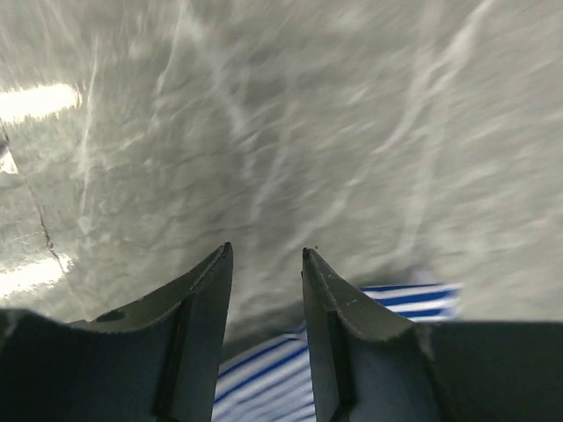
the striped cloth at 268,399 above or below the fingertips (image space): below
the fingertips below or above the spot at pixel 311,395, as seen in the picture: above
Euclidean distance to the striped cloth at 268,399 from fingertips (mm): 103
